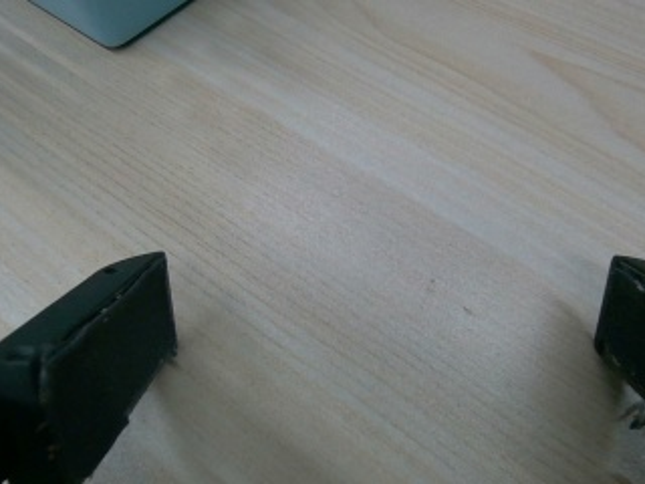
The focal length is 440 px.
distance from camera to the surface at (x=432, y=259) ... 11cm
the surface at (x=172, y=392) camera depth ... 10cm
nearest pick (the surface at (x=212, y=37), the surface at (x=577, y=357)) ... The surface at (x=577, y=357)
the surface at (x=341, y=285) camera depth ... 11cm
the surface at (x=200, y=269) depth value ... 11cm
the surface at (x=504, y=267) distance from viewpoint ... 11cm
